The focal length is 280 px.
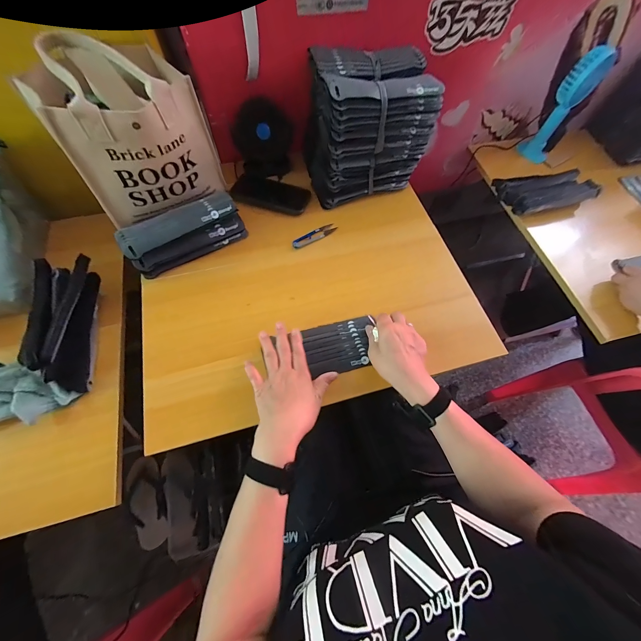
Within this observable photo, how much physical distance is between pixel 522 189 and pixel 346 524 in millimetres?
828

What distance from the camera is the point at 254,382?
0.402m

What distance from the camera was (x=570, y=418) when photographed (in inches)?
38.12

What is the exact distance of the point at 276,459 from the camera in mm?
339

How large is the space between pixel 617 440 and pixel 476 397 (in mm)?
354

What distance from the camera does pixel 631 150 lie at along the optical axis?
2.534 ft

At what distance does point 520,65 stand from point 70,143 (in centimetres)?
91.8

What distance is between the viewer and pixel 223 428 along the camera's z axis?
1.711ft

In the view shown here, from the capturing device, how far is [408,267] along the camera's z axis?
0.622 metres

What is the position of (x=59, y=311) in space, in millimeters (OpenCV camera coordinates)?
(-436, -16, 467)

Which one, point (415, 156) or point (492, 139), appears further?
point (492, 139)

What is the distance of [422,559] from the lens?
0.778 feet

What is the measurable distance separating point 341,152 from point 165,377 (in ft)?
1.671

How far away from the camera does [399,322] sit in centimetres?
43.1

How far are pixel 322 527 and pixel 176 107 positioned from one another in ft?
2.128

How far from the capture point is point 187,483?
2.646ft

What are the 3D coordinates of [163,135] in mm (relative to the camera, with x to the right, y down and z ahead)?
(-238, -281, 425)

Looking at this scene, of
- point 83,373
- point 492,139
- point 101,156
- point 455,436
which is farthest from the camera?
point 492,139

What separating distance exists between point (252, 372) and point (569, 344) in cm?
126.2

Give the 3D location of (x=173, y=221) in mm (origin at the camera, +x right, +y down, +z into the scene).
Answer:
(-256, -172, 486)

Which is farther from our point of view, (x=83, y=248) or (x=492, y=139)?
(x=492, y=139)

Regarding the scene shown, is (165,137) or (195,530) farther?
(195,530)

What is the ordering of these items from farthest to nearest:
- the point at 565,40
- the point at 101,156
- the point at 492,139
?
the point at 492,139, the point at 565,40, the point at 101,156
